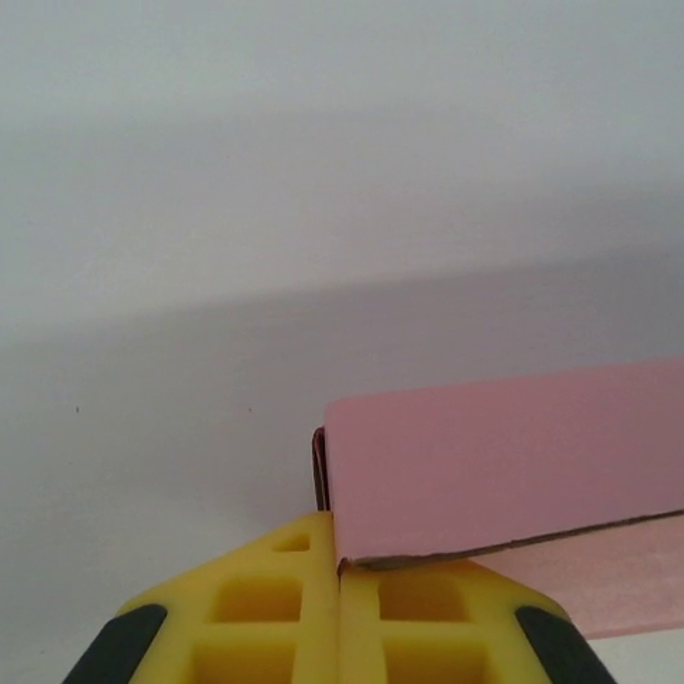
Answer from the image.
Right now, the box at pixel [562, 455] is 1.5 inches from the gripper tips.
